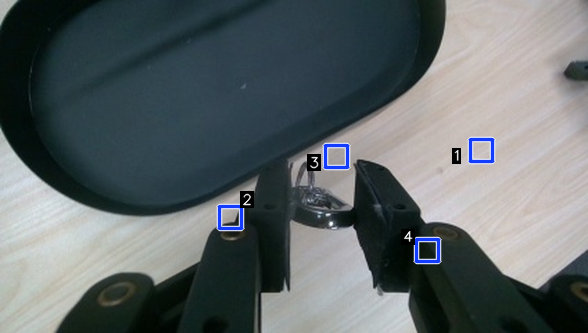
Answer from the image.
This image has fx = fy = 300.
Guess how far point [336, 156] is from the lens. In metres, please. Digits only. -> 0.236
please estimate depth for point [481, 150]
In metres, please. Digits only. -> 0.268
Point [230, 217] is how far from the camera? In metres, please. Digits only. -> 0.220
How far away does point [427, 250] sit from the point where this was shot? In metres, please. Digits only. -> 0.067
